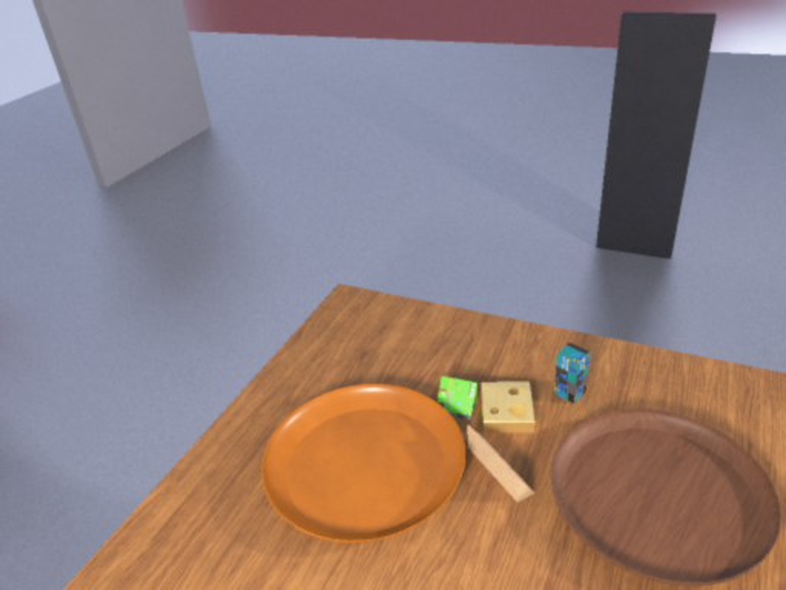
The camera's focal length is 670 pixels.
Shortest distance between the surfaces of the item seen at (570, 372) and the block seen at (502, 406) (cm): 3.6
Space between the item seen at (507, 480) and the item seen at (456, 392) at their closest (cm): 4.2
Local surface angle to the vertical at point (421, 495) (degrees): 89
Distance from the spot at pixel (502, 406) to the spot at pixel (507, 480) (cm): 12.9
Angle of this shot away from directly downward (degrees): 55
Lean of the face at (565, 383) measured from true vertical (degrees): 0
